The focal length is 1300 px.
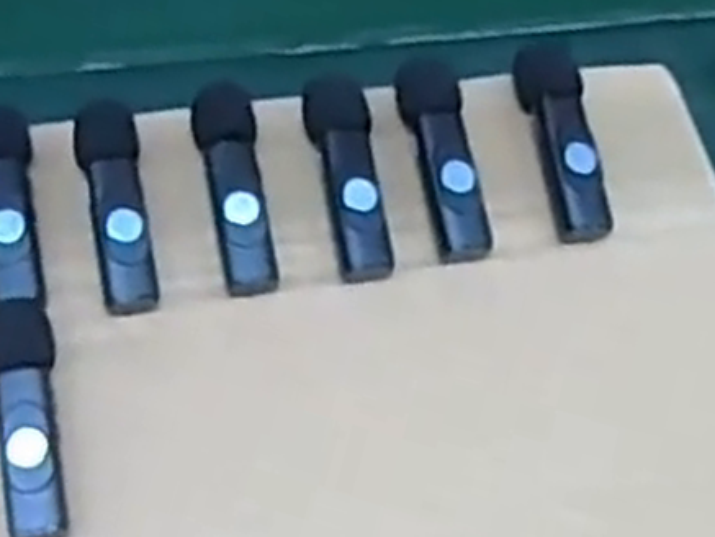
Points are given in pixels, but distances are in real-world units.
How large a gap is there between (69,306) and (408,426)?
3.99 inches

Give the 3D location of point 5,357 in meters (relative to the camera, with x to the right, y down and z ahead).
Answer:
(-0.096, 0.024, 0.350)

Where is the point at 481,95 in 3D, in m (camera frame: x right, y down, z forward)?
(0.038, -0.054, 0.405)

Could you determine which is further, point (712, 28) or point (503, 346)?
point (712, 28)

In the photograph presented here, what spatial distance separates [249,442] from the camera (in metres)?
0.36

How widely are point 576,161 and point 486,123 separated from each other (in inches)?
1.19

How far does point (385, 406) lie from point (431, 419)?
0.044 feet

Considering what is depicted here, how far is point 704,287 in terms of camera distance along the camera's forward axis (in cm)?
39.5

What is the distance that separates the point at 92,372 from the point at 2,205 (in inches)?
2.23

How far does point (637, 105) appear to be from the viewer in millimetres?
419

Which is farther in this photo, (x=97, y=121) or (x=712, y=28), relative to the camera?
(x=712, y=28)

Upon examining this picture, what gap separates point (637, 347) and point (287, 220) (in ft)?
0.35

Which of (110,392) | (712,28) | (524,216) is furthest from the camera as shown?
(712,28)

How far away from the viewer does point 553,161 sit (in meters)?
0.39

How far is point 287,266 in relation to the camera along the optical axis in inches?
14.90

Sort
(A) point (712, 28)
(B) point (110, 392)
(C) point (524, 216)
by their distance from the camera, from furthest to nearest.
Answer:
(A) point (712, 28) > (C) point (524, 216) > (B) point (110, 392)

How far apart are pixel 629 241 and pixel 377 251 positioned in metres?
0.08

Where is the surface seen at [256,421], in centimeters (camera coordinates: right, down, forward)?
(-2.8, 4.3, 36.5)

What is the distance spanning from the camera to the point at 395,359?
376 mm

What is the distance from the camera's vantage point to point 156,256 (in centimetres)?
37.3

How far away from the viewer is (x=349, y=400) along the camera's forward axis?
37.1cm

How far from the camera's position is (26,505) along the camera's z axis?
1.094 ft

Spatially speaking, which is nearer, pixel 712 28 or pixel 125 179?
pixel 125 179
